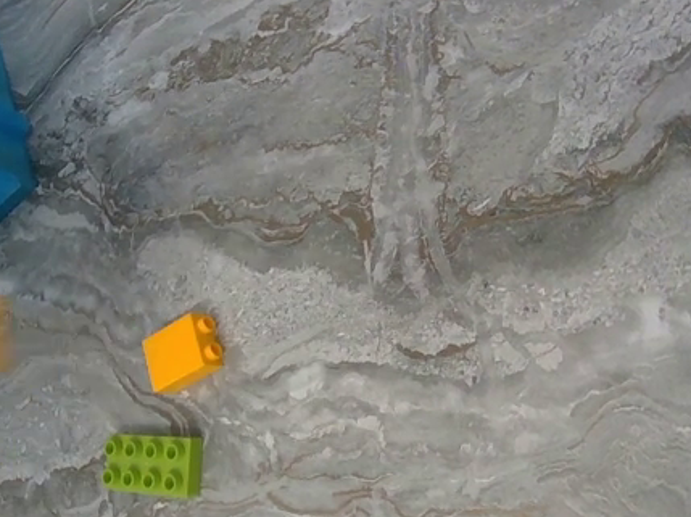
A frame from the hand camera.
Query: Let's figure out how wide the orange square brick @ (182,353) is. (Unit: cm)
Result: That'd be about 4.3cm.
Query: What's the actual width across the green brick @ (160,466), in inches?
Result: Around 1.2in across.
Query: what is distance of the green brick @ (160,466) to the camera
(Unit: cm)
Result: Around 34.1cm.
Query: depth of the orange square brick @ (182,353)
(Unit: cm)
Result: Approximately 33.7cm.
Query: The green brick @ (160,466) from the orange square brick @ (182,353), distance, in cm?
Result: It's about 6.3cm.
